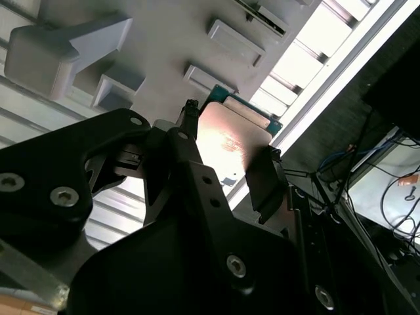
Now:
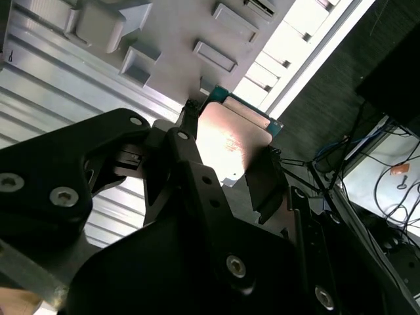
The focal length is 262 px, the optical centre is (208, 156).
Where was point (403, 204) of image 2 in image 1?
[411, 215]
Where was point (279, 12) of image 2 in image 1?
[292, 31]
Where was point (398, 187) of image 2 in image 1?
[405, 198]
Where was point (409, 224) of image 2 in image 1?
[416, 236]
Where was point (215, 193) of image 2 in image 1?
on the gripper
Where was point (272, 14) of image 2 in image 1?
[283, 33]
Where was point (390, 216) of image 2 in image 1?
[397, 228]
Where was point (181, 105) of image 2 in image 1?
hidden
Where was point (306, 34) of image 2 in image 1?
[323, 55]
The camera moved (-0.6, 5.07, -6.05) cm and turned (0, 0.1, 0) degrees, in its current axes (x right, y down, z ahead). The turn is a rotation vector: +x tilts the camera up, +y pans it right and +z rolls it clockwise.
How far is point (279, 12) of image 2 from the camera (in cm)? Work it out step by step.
Match in image 1: (292, 31)
Lens distortion: small
With the camera's turn undone = (292, 31) rotated by (0, -0.1, 0) degrees = (291, 31)
Shift in y = 31 - 12 = 19 px
Pixels from centre = 31 - 156 = -125 px
Depth = (focal length · move down - pixels from centre · move ahead) / shift = (262 · 5.07 - (-125) · (-6.05)) / 19 = (1328.34 - 756.25) / 19 = 572.09 / 19 = 30.1 cm
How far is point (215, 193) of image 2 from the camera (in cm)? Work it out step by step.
Match in image 1: it moves with the camera, so can't triangulate
Depth ≈ 8.2 cm
